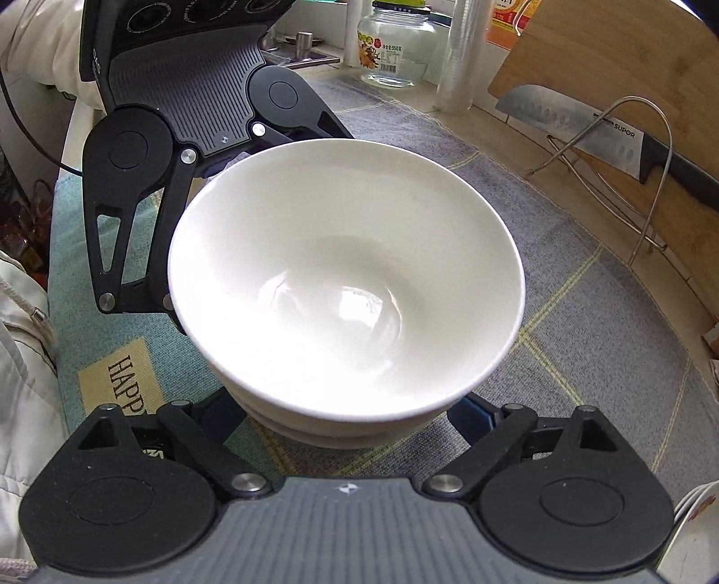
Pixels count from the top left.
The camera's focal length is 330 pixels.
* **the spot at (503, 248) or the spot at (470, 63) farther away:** The spot at (470, 63)
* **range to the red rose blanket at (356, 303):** Not visible
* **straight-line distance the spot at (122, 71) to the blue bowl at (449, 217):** No blue bowl in this image
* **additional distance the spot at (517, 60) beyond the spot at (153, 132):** 15 cm
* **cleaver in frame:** True
